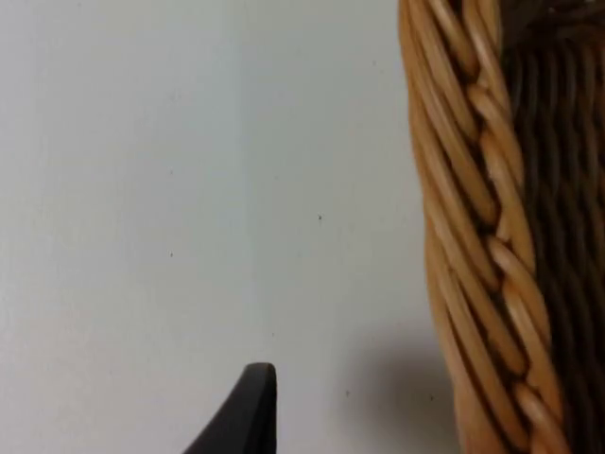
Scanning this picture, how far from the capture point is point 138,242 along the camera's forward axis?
0.153 meters

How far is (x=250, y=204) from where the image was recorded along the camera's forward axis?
0.157m

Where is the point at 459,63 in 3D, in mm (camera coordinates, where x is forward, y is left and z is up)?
(102, -27, 30)

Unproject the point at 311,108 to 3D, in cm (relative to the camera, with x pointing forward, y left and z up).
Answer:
(16.2, -0.2, 3.6)

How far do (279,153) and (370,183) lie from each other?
0.026 meters

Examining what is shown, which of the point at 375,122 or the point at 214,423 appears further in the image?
the point at 375,122

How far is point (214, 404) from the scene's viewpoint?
15.0 cm

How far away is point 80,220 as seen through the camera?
0.500ft

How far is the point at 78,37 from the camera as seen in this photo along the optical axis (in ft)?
0.519

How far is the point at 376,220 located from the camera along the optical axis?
0.159 metres

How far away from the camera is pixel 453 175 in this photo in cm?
10.1

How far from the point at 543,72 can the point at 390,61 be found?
0.133 ft

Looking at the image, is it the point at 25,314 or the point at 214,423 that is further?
the point at 25,314

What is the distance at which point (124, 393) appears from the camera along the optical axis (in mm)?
149

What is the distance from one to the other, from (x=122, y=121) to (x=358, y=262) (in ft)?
0.243

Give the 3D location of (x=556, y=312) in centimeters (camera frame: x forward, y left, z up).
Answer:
(14.2, -6.1, -1.8)

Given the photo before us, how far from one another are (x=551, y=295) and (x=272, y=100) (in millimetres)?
89

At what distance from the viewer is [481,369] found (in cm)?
9.8

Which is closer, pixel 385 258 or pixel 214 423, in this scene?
pixel 214 423

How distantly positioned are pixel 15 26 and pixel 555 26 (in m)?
0.141

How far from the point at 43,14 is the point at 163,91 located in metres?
0.038
